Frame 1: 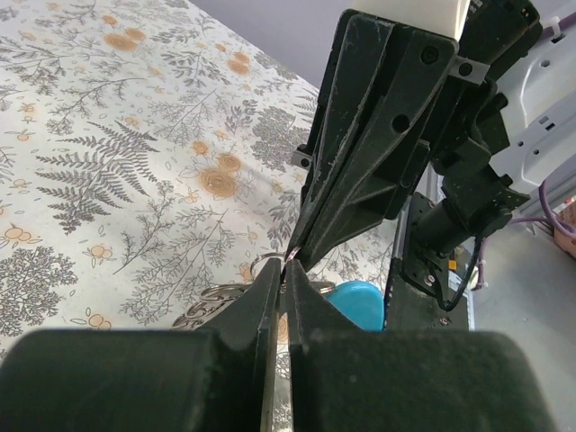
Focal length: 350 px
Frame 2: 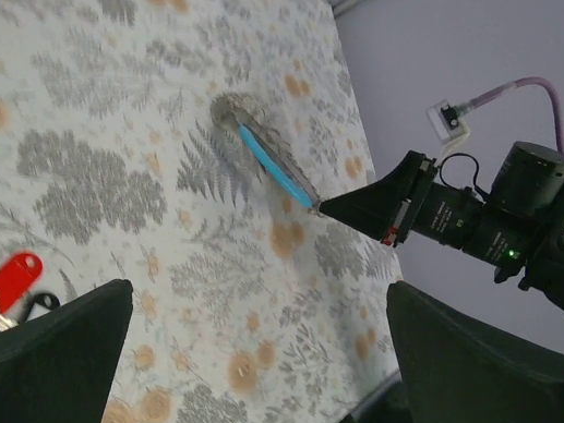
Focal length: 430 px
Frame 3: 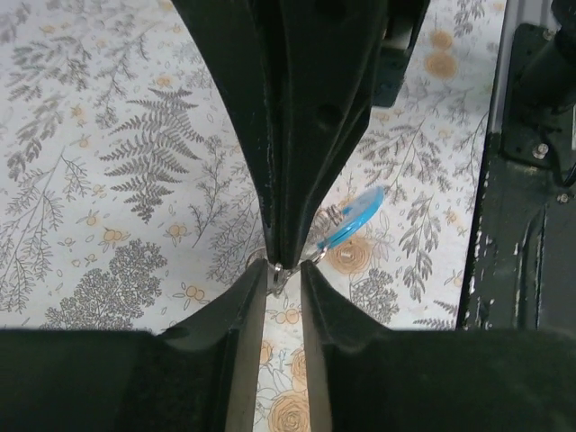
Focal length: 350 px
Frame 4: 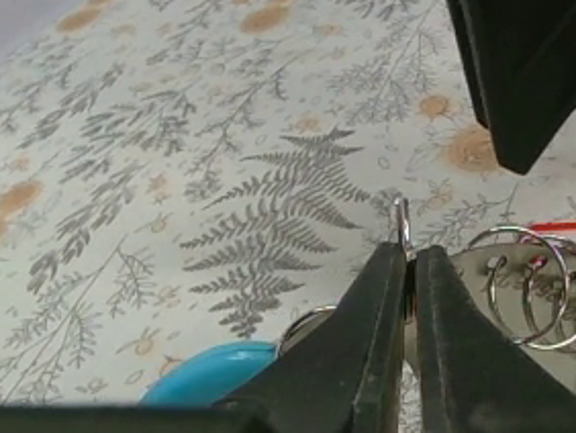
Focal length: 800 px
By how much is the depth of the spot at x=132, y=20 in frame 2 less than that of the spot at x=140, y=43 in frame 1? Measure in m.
0.079 metres.
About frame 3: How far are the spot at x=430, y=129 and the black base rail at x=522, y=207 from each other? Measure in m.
Approximately 0.121 metres.
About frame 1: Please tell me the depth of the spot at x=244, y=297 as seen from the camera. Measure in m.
Approximately 0.099 metres.
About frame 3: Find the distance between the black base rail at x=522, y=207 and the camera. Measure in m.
Approximately 0.346 metres.
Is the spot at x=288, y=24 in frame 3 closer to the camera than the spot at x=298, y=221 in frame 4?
Yes.
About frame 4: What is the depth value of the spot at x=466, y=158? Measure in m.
Approximately 0.420 metres.
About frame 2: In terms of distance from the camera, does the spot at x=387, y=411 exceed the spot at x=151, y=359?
Yes.
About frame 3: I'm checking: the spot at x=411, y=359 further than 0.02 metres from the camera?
Yes.
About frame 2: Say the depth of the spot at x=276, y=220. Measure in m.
Approximately 0.526 metres.
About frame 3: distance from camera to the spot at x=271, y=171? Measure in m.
Approximately 0.123 metres.
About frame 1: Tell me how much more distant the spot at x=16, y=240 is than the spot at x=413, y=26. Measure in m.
Approximately 0.101 metres.
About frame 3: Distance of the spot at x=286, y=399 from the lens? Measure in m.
Approximately 0.281 metres.
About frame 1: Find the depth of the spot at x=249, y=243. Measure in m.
Approximately 0.368 metres.
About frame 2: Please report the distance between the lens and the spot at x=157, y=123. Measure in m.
Approximately 0.409 metres.
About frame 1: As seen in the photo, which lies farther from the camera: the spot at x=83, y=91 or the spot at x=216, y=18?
The spot at x=216, y=18.
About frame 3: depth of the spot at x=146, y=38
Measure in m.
Approximately 0.408 metres.
